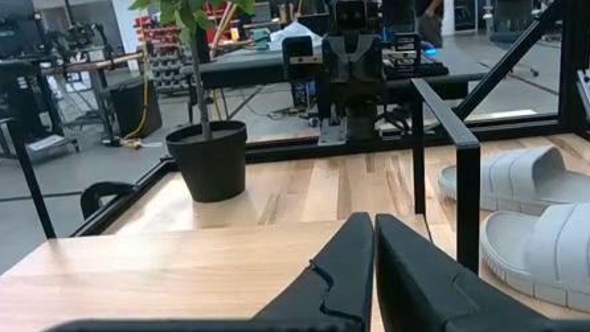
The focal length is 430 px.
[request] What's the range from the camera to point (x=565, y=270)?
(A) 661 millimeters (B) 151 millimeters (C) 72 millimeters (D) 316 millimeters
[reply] D
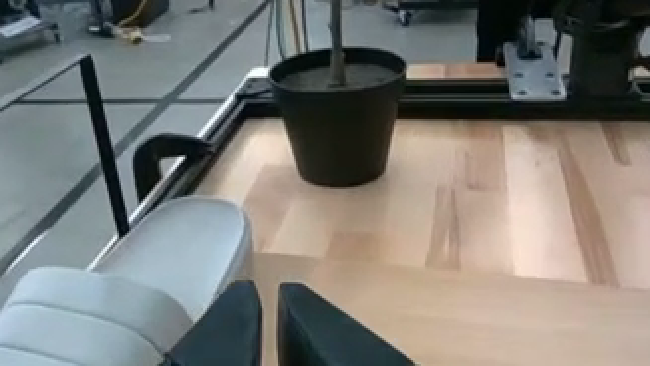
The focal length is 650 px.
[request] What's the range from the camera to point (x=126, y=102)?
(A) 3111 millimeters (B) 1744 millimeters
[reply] A
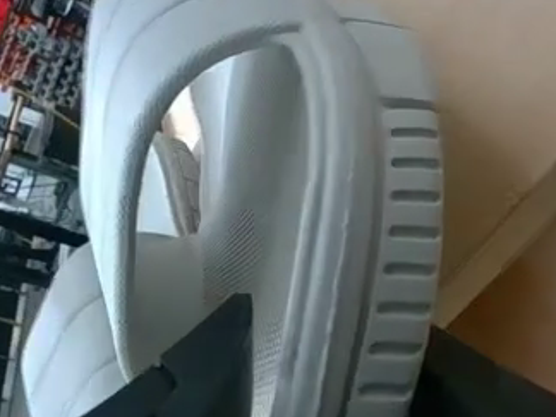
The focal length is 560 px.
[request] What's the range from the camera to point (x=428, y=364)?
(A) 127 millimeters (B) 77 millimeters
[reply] B
